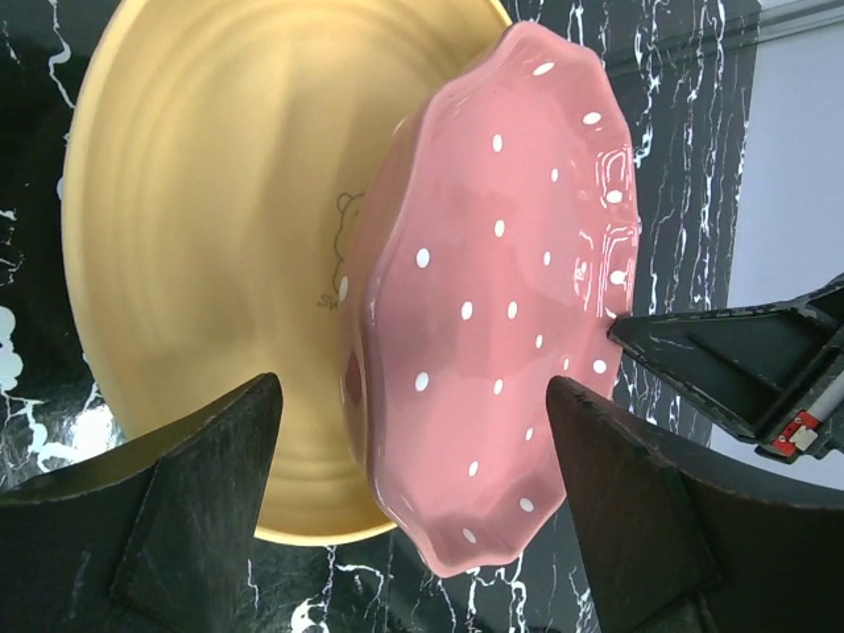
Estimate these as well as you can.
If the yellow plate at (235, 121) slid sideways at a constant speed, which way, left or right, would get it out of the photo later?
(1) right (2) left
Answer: (1) right
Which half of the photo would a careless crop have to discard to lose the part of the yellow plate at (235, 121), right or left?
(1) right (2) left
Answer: (2) left
